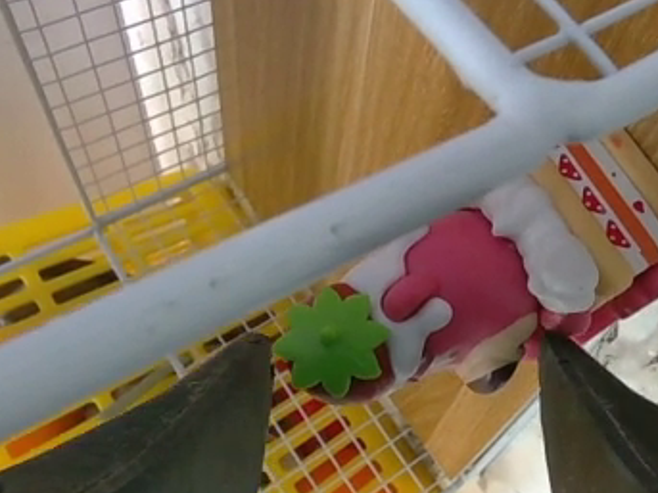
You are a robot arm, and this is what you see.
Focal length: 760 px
Length of the straight line joining pixel column 340, row 386 and pixel column 582, row 317 (cm)?
=> Roughly 4.5 centimeters
distance from camera to the pink-red strawberry toy at column 459, row 292 (cm)?
=> Roughly 12.6 centimeters
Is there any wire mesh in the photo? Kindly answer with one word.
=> Yes
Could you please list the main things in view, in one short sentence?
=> There is a pink and red toy with a green leafy piece, a white wire rack, a yellow slotted basket, a wooden surface and a ribbon with a strawberry print.
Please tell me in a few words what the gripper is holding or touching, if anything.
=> A pink and red toy
Is the camera more than 30 centimeters away from pixel column 582, row 317?
=> No
